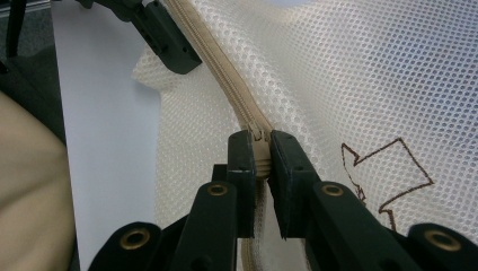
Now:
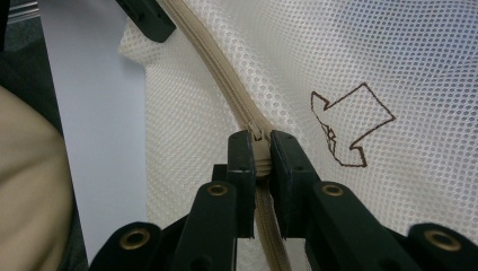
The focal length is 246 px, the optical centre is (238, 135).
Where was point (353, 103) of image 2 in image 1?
[385, 159]
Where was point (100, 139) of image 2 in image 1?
[110, 175]
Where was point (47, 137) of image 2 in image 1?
[55, 154]
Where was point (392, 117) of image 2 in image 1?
[430, 182]
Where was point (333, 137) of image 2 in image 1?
[363, 198]
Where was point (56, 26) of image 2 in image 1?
[71, 43]
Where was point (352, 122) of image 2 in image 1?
[383, 181]
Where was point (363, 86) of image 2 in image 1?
[398, 141]
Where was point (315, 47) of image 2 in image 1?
[349, 92]
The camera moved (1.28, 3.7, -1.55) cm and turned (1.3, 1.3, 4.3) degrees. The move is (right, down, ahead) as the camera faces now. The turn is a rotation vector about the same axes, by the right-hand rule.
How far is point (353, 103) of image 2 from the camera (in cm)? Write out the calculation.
In image 1: (385, 159)
Lens distortion: small
Without the rotation = (385, 159) rotated by (-1.3, -1.3, -4.3) degrees = (379, 154)
Parallax in y = 154 - 103 = 51 px
Pixels from centre = 154 - 135 = 19 px
Depth = (focal length × move down - pixels from centre × move ahead) / parallax = (246 × 3.7 - 19 × (-1.55)) / 51 = (910.2 - (-29.45)) / 51 = 939.65 / 51 = 18.4 cm
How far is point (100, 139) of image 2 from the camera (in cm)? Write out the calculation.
In image 1: (110, 175)
Lens distortion: small
Without the rotation = (110, 175) rotated by (-1.3, -1.3, -4.3) degrees = (106, 191)
Parallax in y = 191 - 139 = 52 px
Pixels from centre = 191 - 135 = 56 px
Depth = (focal length × move down - pixels from centre × move ahead) / parallax = (246 × 3.7 - 56 × (-1.55)) / 52 = (910.2 - (-86.8)) / 52 = 997 / 52 = 19.2 cm
